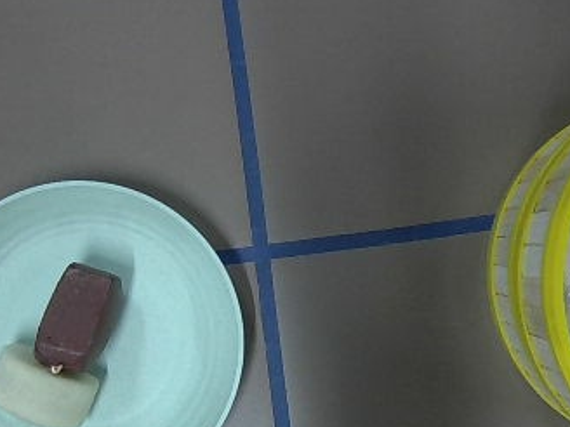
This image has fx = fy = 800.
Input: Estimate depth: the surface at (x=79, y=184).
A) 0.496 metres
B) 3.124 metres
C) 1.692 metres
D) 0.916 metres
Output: A) 0.496 metres
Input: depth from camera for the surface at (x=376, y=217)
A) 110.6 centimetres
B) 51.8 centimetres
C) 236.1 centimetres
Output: B) 51.8 centimetres
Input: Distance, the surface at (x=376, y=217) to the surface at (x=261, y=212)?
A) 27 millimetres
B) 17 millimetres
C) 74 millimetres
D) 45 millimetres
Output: C) 74 millimetres
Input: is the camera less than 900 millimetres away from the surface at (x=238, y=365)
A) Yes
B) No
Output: A) Yes
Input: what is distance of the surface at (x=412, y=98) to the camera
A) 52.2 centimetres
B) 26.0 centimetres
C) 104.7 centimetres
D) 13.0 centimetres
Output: A) 52.2 centimetres
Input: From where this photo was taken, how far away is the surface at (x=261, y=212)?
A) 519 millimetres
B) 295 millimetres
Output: A) 519 millimetres
